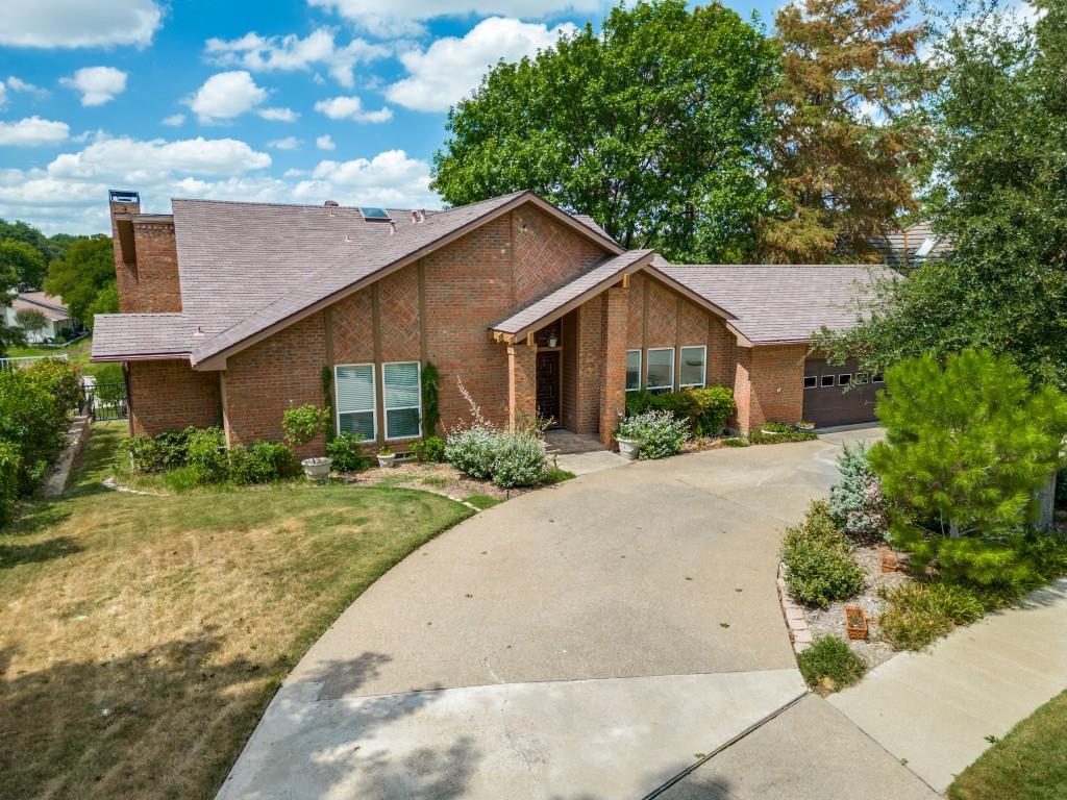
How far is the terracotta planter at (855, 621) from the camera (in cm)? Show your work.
Endpoints: (856, 606), (856, 640)
True span: about 41.2 cm
Span in the image = 640 - 606 = 34 px
Focal length: about 670 px
Distance from the camera = focal length * true span / span in the image = 670 * 41.2 / 34 = 811.9 cm
